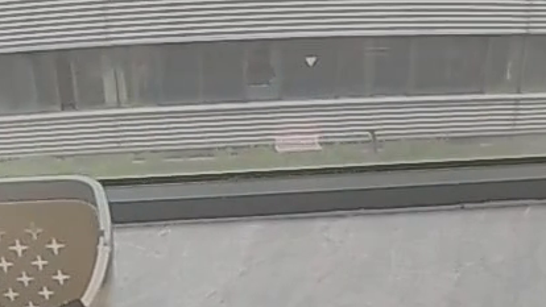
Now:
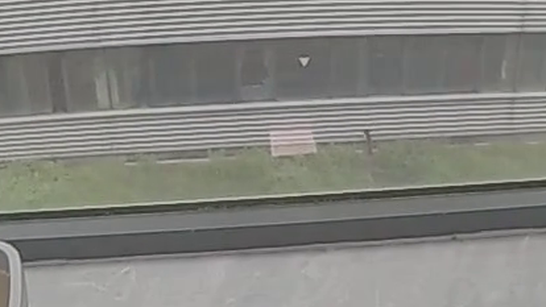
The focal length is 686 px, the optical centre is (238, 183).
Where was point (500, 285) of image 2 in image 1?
[505, 247]
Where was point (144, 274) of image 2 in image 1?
[179, 236]
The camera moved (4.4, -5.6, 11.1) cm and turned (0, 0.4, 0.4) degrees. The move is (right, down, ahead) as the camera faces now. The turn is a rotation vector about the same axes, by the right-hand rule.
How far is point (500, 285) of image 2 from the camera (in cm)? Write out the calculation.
Same point in image 1: (505, 247)
Lens distortion: too large to triangulate
Depth by eye ≈ 108.9 cm
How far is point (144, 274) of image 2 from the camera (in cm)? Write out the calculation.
Same point in image 1: (179, 236)
Lens distortion: small
Corrected for the turn = (179, 236) rotated by (0, -0.4, -0.4) degrees = (175, 236)
Shift in y = 236 - 274 = -38 px
Pixels from centre = 236 - 183 = 53 px
Depth = (focal length × move down - pixels from centre × move ahead) / shift = (686 × (-5.6) - 53 × 11.1) / (-38) = (-3841.6 - 588.3) / (-38) = -4429.9 / (-38) = 116.6 cm
